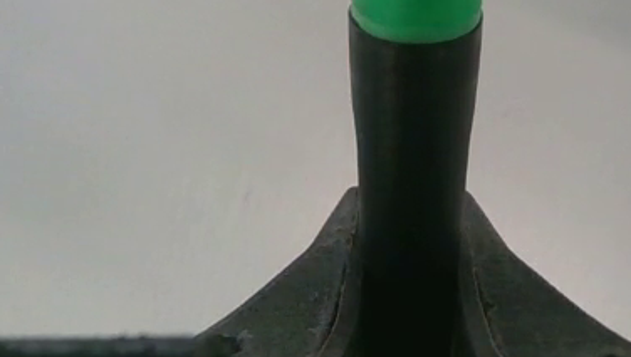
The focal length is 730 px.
Need the closer of the surface at [594, 166] and the surface at [264, 299] to the camera. Answer in a sentence.
It's the surface at [264, 299].
Please report the distance between the lens and the surface at [433, 203]. No need to be exact. Answer in a sentence.
I'd estimate 10 cm.
Quick one: depth of the surface at [536, 17]? No need to be exact. Tell me briefly.
18 cm, roughly.
How far is the surface at [626, 56] from where the picture was taken? No need to be exact. Answer in a sentence.
It's roughly 17 cm from the lens.
How far off is the surface at [505, 173] from the surface at [536, 17]? No need to be exact. Tell me briefly.
Just about 4 cm.
What's the distance to the surface at [505, 173] from the camera position? No need to be exact. Answer in a sentence.
It's 20 cm away.
